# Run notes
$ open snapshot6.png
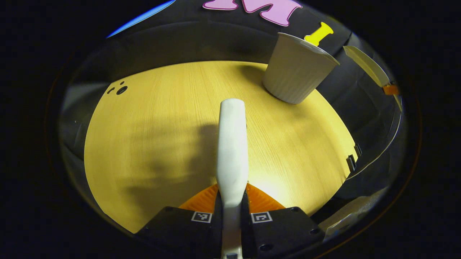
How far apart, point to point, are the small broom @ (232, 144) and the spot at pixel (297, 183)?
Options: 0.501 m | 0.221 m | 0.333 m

0.221 m

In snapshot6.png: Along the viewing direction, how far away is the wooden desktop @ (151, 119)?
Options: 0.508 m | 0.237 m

0.237 m

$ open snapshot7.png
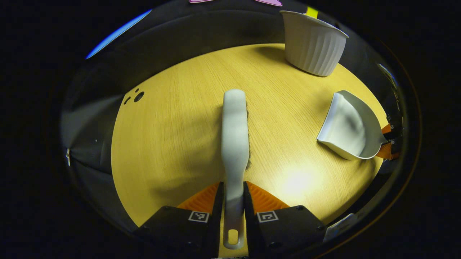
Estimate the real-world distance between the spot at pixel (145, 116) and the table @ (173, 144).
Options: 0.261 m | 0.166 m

0.166 m

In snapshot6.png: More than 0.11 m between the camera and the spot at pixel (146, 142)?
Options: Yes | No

Yes

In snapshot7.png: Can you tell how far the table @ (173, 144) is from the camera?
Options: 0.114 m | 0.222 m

0.222 m

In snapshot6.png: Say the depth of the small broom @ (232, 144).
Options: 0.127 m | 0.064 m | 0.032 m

0.127 m

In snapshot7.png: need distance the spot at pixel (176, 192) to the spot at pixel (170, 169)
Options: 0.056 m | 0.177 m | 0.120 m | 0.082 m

0.056 m

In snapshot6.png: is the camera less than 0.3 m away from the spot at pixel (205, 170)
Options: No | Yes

Yes

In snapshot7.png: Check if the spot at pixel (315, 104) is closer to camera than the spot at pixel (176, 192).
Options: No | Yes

No

